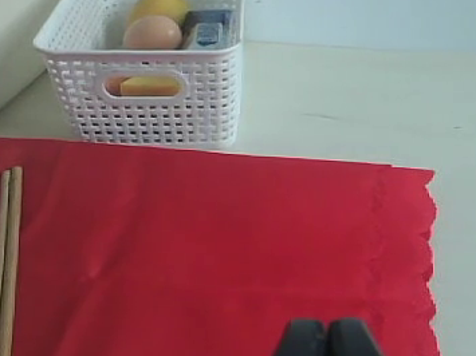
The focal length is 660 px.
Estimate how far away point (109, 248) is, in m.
0.426
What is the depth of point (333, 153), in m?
0.528
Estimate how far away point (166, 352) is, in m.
0.364
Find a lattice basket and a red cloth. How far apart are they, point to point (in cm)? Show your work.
Lattice basket: pixel (78, 39), depth ≈ 56.3 cm
Red cloth: pixel (170, 262), depth ≈ 41.7 cm
Gap across the image ≈ 20.5 cm
Depth gap = 56.3 − 41.7 = 14.6 cm
Straight-line distance = √(gap across the image² + depth gap²) = √(20.5² + 14.6²) = 25.2 cm
